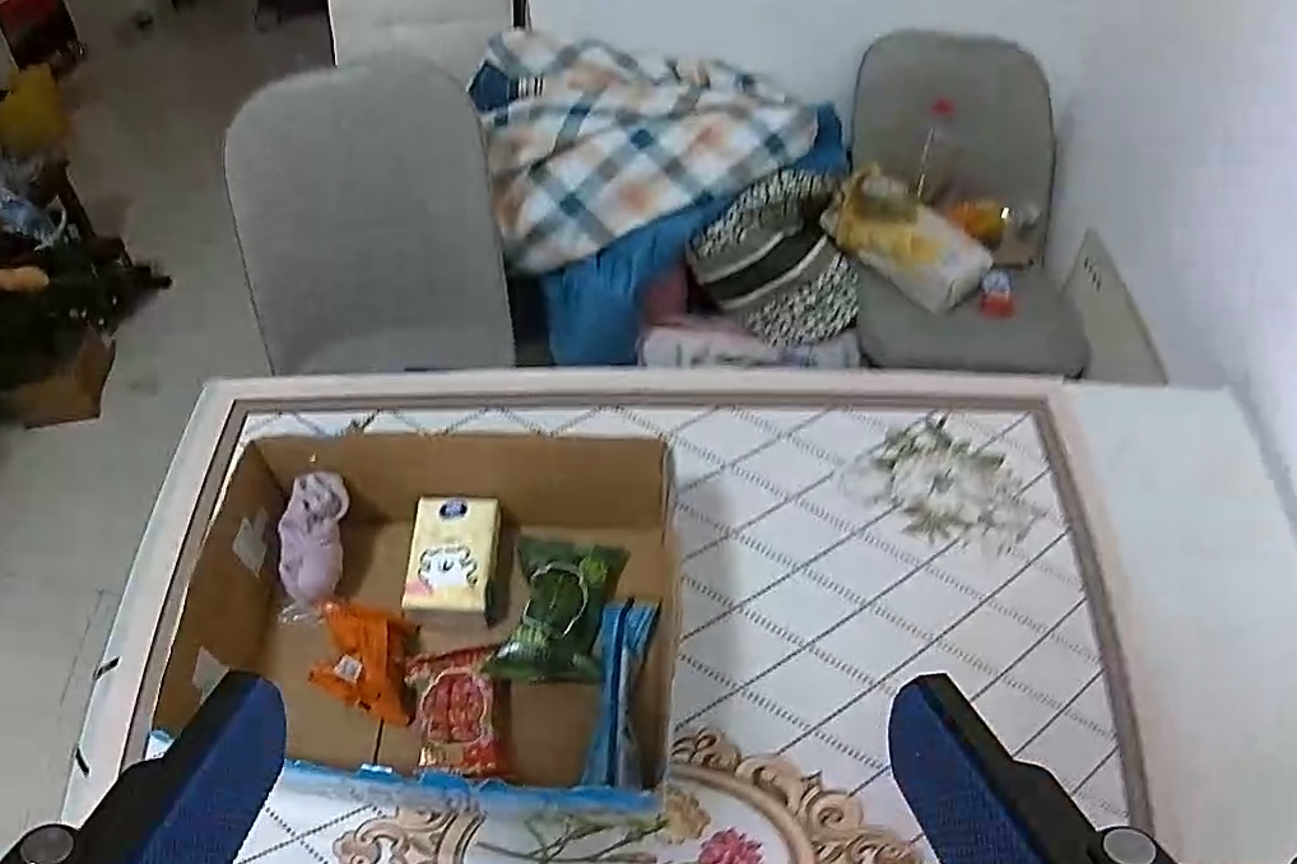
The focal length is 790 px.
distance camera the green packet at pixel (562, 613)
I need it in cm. 54.2 centimeters.
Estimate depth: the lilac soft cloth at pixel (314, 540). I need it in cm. Approximately 56.6 centimeters.
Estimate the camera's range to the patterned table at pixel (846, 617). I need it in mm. Approximately 573 millimeters.
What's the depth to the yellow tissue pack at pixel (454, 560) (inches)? Roughly 22.5 inches from the viewpoint.
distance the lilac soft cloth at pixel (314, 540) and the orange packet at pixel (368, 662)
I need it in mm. Looks like 105 millimeters.
